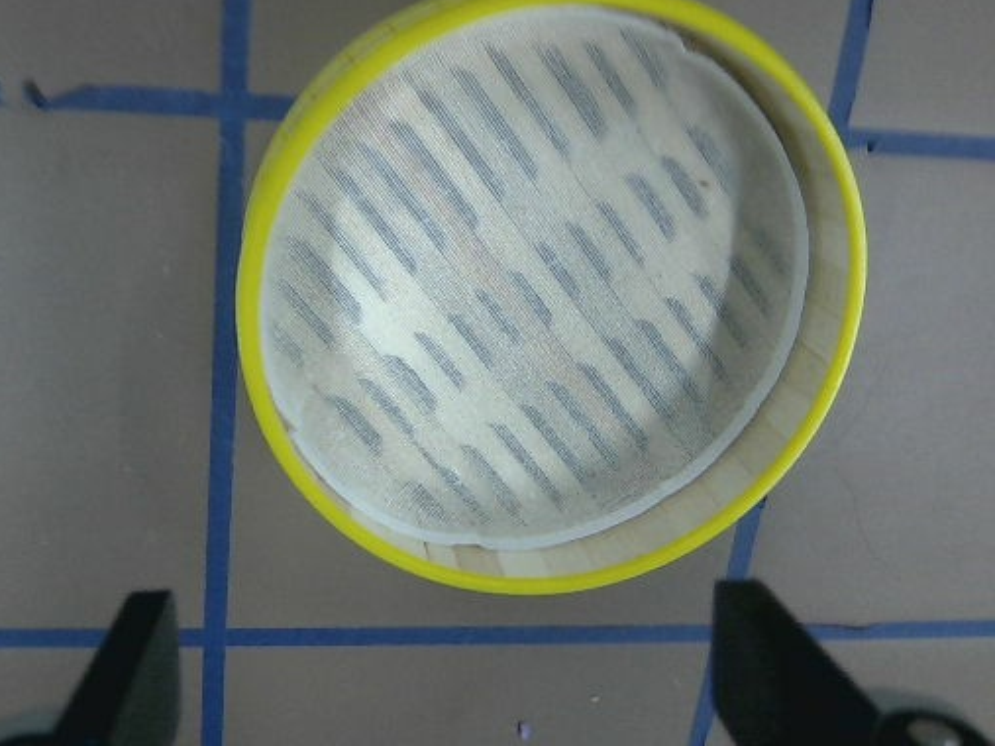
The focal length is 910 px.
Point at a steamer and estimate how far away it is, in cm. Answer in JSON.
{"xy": [256, 295], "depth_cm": 29.8}
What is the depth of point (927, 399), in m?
0.408
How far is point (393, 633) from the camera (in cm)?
42.1
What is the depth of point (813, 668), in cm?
11.7
